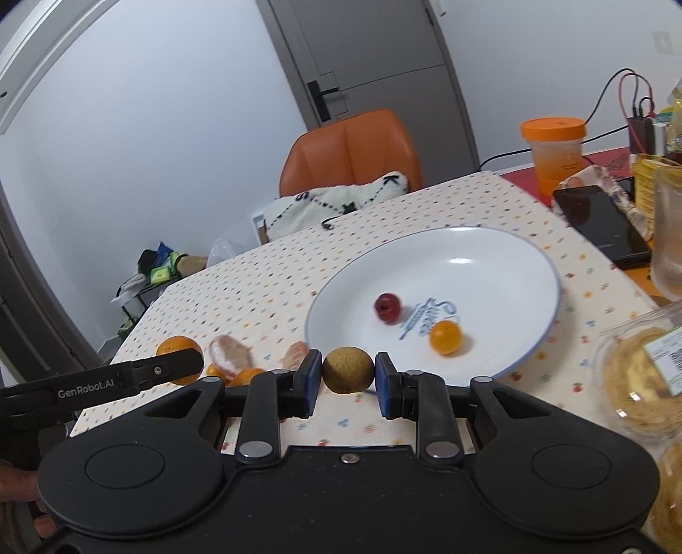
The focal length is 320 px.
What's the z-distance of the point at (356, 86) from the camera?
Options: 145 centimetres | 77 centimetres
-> 145 centimetres
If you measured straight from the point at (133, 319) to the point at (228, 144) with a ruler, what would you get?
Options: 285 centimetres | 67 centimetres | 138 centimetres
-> 138 centimetres
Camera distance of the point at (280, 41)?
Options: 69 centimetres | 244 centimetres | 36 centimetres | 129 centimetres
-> 129 centimetres
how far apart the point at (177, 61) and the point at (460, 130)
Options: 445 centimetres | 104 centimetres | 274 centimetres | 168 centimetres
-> 168 centimetres
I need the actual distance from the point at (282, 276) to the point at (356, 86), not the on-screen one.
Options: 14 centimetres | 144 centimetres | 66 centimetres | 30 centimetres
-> 144 centimetres
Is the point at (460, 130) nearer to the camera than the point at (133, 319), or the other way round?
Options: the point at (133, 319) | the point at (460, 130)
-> the point at (460, 130)
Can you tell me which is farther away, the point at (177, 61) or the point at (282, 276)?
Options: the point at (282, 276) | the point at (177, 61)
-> the point at (177, 61)
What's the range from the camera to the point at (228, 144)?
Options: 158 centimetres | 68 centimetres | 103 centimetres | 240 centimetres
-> 158 centimetres
